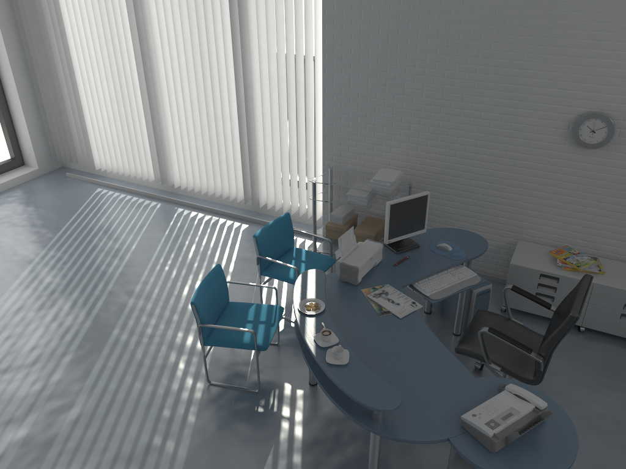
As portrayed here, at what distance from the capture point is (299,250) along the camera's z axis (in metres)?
4.72

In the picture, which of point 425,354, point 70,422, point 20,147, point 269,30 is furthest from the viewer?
point 20,147

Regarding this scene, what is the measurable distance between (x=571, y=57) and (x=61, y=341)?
4440 millimetres

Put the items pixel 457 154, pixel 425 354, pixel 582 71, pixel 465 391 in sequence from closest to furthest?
pixel 465 391
pixel 425 354
pixel 582 71
pixel 457 154

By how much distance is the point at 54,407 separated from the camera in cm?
370

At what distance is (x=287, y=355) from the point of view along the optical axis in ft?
13.6

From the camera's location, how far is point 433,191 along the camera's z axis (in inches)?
193

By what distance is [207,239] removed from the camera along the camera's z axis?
5725 millimetres

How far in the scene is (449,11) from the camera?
4.18m

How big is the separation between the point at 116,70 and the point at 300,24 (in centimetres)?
248

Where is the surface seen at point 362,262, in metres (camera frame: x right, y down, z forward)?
(0.33, 0.18, 3.59)

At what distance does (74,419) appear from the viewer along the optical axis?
3605mm

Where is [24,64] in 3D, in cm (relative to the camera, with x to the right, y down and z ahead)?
(-360, -212, 675)

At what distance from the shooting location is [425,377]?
2853 millimetres

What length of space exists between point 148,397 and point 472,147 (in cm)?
321

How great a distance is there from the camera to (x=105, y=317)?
15.0ft

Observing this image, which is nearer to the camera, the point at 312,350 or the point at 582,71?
the point at 312,350

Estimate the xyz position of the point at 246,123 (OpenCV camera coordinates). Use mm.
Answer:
(-709, -1176, 5744)

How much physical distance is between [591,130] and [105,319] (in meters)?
4.12

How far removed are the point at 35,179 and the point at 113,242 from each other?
2342 millimetres

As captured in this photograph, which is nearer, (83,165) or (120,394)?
(120,394)

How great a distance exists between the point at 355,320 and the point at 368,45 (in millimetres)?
2504

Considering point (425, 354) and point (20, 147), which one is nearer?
point (425, 354)
